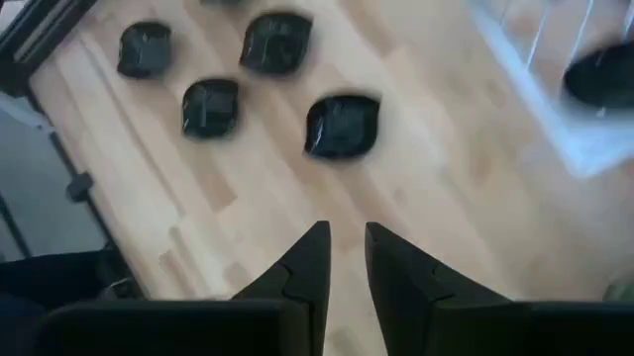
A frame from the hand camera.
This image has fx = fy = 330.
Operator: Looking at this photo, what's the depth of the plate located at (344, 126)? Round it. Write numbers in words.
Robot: thirty-nine centimetres
